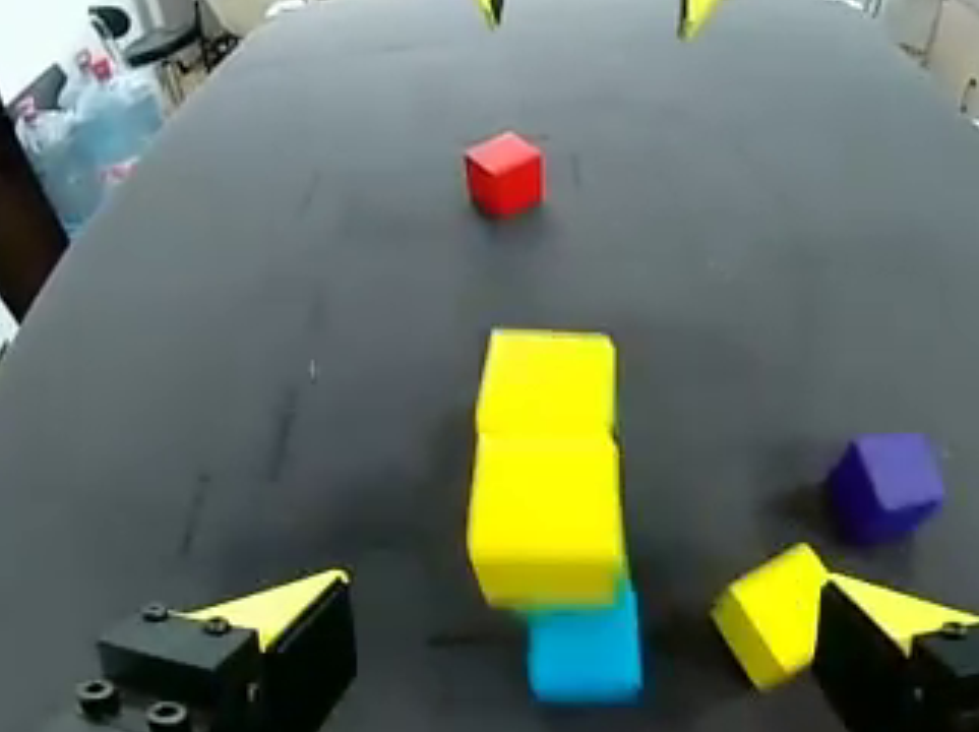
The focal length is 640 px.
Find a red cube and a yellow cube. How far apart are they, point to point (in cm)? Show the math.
Red cube: pixel (507, 169), depth ≈ 32.2 cm
Yellow cube: pixel (547, 547), depth ≈ 12.6 cm
Offset across the image ≈ 13.7 cm
Depth offset = 32.2 − 12.6 = 19.6 cm
Distance = √(offset across the image² + depth offset²) = √(13.7² + 19.6²) = 23.9 cm
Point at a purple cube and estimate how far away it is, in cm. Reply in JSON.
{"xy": [889, 486], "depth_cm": 20.0}
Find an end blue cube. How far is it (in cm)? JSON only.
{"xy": [584, 654], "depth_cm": 16.4}
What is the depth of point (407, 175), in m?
0.370
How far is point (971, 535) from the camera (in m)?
0.217
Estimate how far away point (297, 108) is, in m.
0.439
